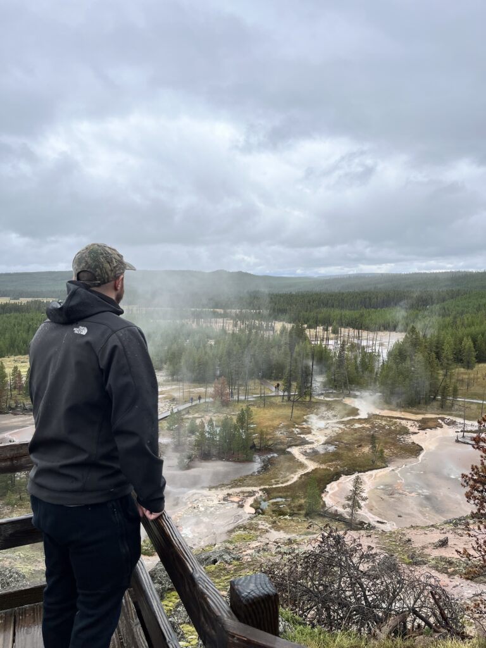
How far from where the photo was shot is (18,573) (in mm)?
7875

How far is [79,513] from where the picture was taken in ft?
7.30

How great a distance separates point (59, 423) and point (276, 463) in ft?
136

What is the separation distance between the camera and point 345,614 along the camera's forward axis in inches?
258

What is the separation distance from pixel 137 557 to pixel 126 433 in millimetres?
734

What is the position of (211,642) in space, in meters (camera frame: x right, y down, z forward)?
(-0.12, 1.23, 1.75)

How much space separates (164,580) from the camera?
32.3 feet

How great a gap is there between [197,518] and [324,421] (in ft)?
92.7

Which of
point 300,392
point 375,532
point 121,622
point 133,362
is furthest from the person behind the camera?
point 300,392

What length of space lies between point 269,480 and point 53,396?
123 ft

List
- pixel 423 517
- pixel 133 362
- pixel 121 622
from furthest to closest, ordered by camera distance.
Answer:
pixel 423 517
pixel 121 622
pixel 133 362

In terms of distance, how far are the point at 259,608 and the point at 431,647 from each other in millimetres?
5246

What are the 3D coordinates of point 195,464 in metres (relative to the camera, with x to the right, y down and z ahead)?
(-4.49, 13.25, 42.59)

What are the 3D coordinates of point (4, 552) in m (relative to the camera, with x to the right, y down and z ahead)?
(-8.96, 8.58, 16.98)

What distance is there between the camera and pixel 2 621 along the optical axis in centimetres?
317

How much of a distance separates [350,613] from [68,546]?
561 centimetres

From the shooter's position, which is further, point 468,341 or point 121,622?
point 468,341

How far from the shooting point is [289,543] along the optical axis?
18469 millimetres

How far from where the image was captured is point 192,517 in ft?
99.7

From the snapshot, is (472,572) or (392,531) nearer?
(472,572)

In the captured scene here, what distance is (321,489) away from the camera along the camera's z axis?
115ft

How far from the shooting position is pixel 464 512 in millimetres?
31359

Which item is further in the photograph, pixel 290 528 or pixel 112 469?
pixel 290 528
